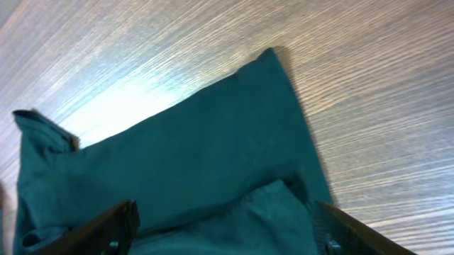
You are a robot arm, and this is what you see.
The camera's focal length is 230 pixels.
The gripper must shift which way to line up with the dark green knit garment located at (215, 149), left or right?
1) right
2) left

2) left

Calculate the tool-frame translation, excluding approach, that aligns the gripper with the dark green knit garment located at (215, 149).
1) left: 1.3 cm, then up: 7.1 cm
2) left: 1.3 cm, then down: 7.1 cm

2) left: 1.3 cm, then down: 7.1 cm

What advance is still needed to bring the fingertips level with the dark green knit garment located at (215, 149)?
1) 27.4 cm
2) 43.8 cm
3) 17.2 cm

3) 17.2 cm

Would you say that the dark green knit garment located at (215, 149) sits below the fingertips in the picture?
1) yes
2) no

2) no

